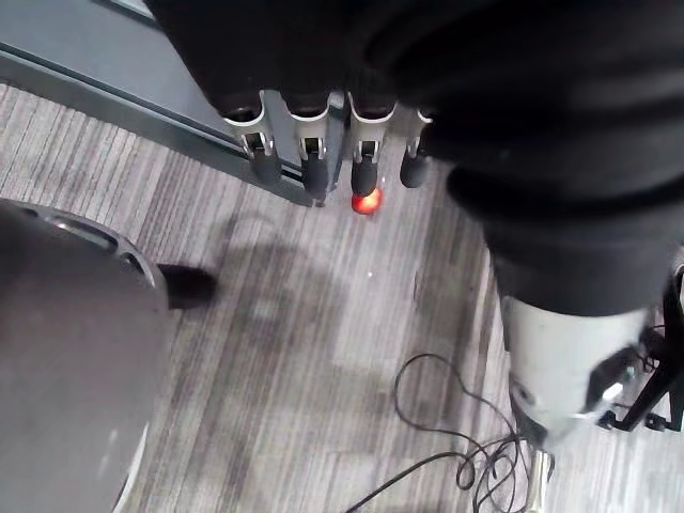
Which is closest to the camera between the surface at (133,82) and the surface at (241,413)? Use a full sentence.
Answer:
Checking the surface at (133,82) against the surface at (241,413), the one with less depth is the surface at (133,82).
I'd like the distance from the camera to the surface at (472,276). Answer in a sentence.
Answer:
The camera's distance to the surface at (472,276) comes out to 78.4 cm.
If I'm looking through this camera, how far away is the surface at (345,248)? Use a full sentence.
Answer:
The distance between the lens and the surface at (345,248) is 65.8 cm.
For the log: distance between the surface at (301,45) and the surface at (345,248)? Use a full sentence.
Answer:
The distance of the surface at (301,45) from the surface at (345,248) is about 58.9 cm.
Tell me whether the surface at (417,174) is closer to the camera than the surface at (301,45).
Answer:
No
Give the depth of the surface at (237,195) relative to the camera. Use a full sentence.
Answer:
The camera is separated from the surface at (237,195) by 57.6 cm.
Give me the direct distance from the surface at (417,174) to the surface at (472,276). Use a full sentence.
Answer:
The direct distance between the surface at (417,174) and the surface at (472,276) works out to 68.4 cm.
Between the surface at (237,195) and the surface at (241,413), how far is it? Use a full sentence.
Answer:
The distance separating the surface at (241,413) and the surface at (237,195) is roughly 38.0 cm.
